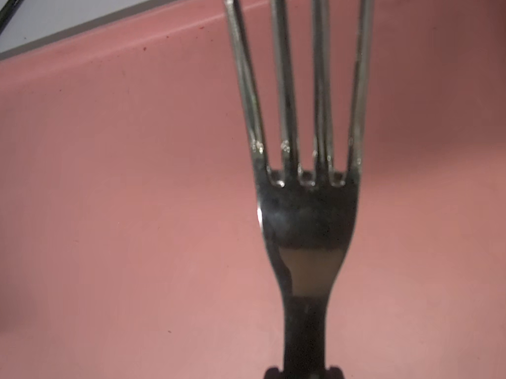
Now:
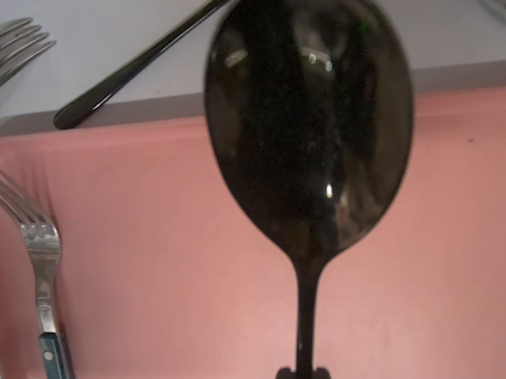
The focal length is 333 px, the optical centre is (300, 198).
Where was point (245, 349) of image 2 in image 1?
[132, 271]
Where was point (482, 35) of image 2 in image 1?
out of view
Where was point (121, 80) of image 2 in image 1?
out of view
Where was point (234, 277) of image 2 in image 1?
[112, 200]
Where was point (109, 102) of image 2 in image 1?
out of view
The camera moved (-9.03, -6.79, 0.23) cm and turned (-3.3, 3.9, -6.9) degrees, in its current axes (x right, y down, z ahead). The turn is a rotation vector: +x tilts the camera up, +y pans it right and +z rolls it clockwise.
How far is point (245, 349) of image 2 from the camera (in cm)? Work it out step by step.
Same point in image 1: (132, 271)
Lens distortion: small, but non-square pixels can throw off triangulation
Estimated depth ~ 20.0 cm
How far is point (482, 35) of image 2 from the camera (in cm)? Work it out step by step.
Same point in image 1: out of view, so can't triangulate
Estimated depth ~ 15.9 cm
